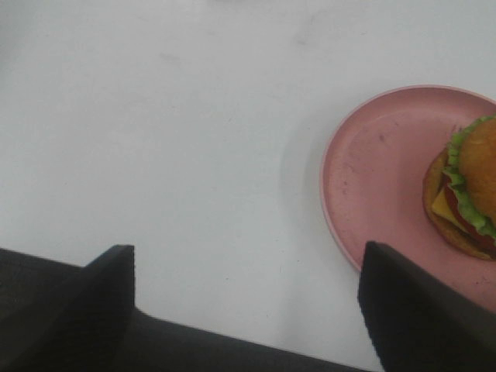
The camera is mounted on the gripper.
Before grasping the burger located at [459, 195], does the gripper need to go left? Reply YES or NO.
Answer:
NO
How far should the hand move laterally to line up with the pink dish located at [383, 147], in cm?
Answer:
Close to 13.2cm to the right.
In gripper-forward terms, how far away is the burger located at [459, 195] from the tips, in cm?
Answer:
15.4cm forward.
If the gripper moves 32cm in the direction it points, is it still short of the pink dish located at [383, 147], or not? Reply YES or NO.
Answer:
NO
